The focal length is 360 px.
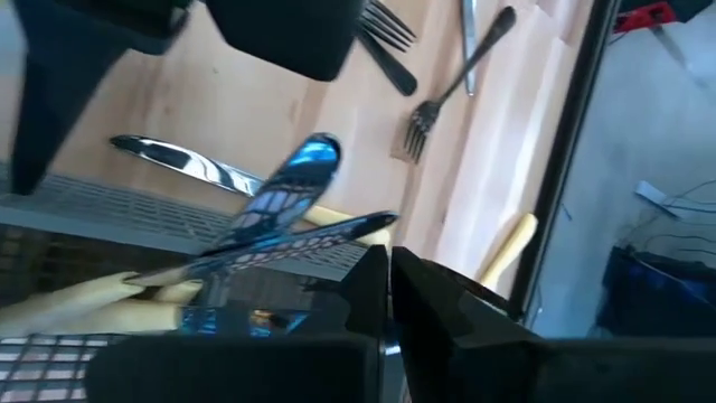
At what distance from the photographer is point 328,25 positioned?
90mm

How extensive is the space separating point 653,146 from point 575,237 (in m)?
0.81

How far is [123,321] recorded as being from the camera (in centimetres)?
18.6

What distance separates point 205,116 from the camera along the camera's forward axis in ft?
0.79

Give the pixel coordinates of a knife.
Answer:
(269, 241)

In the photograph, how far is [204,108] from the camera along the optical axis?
0.782 ft

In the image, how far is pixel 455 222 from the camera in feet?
1.22

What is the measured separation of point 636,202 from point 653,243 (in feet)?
1.29

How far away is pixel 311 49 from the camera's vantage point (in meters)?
0.09

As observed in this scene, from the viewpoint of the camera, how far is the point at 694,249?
7.025 feet

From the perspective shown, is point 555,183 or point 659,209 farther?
point 659,209

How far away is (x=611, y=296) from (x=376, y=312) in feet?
8.30

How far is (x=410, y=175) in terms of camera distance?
33.4cm

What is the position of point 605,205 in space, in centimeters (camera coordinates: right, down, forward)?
(133.5, 2.8, 193.4)

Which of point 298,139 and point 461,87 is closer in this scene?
point 298,139

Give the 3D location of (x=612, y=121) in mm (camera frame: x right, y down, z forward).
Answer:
(1300, -399, 1832)

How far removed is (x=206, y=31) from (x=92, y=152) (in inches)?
3.98

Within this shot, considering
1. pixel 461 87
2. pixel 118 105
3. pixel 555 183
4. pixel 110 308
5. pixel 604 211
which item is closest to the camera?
pixel 110 308
